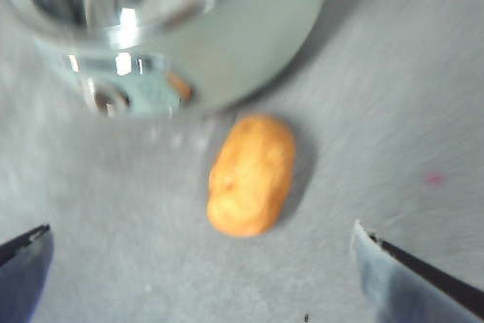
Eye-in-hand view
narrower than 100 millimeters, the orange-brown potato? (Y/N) Y
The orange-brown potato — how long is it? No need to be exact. 92 millimeters
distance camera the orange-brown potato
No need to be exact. 296 millimeters
